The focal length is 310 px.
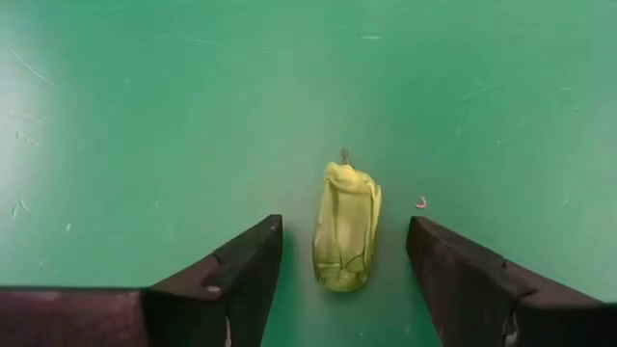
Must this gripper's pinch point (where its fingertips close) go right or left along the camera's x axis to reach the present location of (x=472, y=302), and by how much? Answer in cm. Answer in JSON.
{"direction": "right", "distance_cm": 2.6}

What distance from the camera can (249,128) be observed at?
5.02 inches

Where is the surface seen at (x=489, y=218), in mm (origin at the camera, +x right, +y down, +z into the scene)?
(61, 14, 106)

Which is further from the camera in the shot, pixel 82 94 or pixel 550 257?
pixel 82 94

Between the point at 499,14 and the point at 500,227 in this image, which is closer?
the point at 500,227

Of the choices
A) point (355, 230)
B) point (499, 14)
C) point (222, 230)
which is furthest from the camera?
point (499, 14)

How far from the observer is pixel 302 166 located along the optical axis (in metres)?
0.12

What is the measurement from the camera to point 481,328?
0.07 meters

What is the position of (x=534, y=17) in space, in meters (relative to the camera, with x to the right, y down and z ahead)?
(0.099, -0.070, 0.137)

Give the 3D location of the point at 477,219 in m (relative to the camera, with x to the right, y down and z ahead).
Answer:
(0.057, 0.015, 0.106)

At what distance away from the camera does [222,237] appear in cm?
11.1

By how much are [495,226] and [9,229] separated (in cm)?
18.0

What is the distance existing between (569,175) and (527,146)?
0.053 ft

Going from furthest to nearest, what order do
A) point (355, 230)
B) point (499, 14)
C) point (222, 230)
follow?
1. point (499, 14)
2. point (222, 230)
3. point (355, 230)

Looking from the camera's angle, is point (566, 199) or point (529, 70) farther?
point (529, 70)

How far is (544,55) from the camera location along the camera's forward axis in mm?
129

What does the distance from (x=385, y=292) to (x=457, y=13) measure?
127 millimetres

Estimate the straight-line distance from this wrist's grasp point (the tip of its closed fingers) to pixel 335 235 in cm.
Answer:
1.9

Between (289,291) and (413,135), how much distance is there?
73 mm

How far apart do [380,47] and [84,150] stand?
135 mm

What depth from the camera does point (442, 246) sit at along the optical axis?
82mm

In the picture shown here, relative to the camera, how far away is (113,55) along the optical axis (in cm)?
15.1

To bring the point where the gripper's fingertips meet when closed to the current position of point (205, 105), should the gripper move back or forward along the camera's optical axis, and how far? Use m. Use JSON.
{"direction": "forward", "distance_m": 0.025}

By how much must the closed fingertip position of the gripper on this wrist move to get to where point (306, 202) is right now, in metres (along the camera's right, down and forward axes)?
(-0.012, -0.009, 0.004)

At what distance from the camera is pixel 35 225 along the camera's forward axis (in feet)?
0.39

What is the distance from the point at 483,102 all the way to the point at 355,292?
0.09m

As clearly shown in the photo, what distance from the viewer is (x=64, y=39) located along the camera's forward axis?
15.9 centimetres
